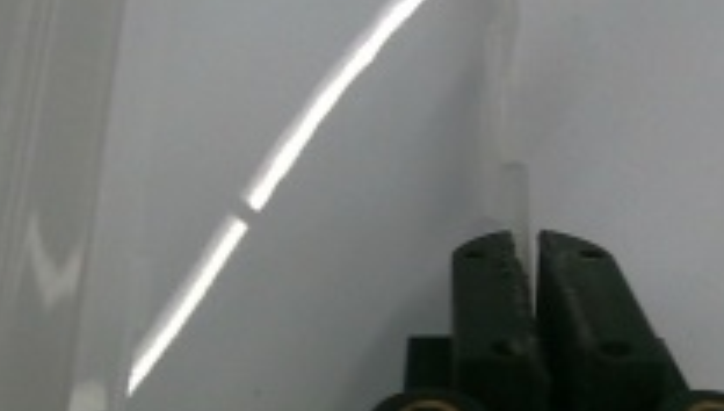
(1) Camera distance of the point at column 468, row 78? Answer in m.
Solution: Somewhere near 0.132 m.
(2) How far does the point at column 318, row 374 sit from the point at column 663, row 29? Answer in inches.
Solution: 3.3 in
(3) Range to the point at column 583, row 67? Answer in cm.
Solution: Depth: 12.9 cm.
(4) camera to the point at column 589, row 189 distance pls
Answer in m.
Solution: It's 0.122 m away.
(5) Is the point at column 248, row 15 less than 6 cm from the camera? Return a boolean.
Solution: false
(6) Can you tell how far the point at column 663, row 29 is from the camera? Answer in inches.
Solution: I'd say 5.1 in.
